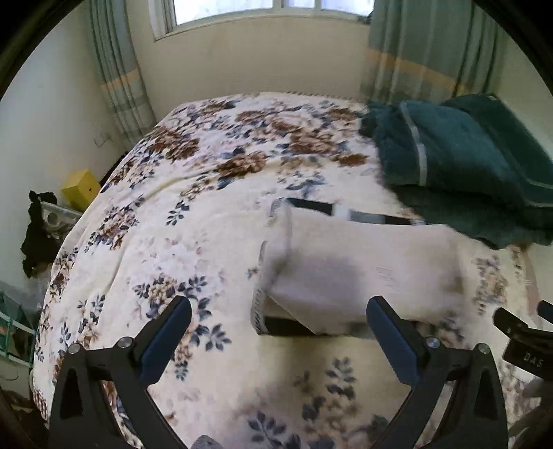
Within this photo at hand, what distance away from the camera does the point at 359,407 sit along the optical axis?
11.04 inches

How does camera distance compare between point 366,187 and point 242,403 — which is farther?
point 366,187

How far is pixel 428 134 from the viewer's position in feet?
1.41

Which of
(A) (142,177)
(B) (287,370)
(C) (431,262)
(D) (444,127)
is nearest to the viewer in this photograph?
(C) (431,262)

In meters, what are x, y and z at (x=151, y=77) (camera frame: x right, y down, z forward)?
(-0.955, -1.204, 1.082)

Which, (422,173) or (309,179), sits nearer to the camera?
(422,173)

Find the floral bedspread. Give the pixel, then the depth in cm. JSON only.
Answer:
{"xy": [193, 220], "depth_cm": 50.4}

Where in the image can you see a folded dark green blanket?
[462, 161]

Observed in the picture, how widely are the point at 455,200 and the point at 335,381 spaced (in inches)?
21.31

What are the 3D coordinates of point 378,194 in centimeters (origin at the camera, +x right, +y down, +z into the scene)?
(28.5, -11.1, 53.5)

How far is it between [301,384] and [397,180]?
0.53 metres

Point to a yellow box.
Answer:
(81, 187)

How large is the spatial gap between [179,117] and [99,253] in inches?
30.66

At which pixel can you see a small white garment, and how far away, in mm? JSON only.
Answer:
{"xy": [359, 269], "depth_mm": 259}

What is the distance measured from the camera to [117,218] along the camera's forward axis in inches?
20.56

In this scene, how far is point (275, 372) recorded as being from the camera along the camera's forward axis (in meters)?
0.33

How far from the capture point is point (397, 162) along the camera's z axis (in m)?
0.48

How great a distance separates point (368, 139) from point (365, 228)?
1.808 ft

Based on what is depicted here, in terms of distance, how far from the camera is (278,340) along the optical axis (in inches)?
14.42

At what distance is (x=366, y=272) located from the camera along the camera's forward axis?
0.26 meters

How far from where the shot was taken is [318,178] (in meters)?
0.57
